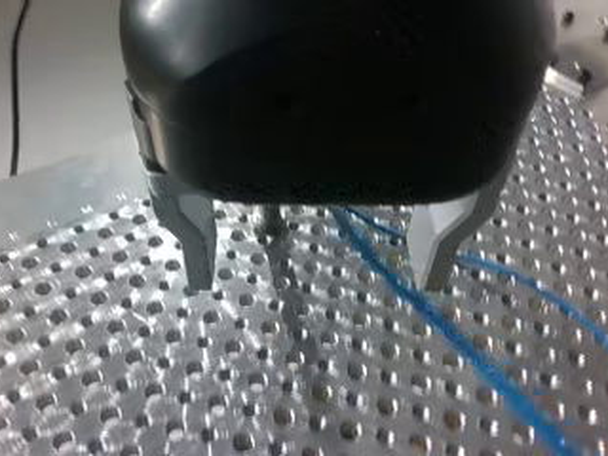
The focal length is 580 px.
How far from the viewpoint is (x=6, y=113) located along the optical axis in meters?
0.391

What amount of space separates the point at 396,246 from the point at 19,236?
0.664 ft

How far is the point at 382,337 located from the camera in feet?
0.901

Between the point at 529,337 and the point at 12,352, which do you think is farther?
the point at 529,337

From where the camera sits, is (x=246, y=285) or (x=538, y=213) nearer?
(x=246, y=285)

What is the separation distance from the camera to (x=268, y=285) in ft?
0.956

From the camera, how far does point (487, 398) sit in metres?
0.256

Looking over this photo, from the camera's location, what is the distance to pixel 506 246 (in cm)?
32.3

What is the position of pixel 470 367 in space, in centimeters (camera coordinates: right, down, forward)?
(7.6, 6.4, 26.6)

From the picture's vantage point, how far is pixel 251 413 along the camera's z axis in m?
0.243

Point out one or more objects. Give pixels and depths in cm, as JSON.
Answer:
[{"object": "upright post", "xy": [270, 219], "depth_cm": 31.5}]

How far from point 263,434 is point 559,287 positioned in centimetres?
17.2

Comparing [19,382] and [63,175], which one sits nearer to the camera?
[19,382]

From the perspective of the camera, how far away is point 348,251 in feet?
1.025

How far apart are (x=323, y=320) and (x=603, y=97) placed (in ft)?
0.978

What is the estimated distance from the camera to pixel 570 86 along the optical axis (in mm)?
445

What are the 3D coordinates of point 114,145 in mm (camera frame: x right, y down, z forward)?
(-120, -52, 363)

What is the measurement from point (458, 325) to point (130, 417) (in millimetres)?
158
